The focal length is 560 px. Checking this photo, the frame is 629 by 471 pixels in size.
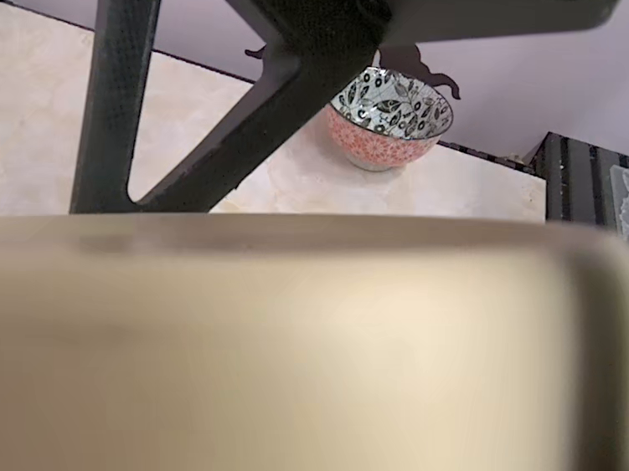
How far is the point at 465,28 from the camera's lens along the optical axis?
0.123m

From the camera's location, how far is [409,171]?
1.944 ft

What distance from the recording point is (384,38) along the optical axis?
137mm

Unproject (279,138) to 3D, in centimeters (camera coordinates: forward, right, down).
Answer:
(12.3, -0.9, -1.9)

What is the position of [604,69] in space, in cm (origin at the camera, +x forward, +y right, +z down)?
(67.5, 28.5, -15.5)

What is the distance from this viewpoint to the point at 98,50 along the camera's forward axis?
96 millimetres

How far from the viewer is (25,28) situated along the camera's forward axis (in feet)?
2.051

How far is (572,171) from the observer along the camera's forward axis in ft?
2.198

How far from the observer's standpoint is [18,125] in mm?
496

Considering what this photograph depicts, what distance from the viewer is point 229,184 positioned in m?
0.118

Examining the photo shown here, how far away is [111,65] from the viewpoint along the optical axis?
0.315ft
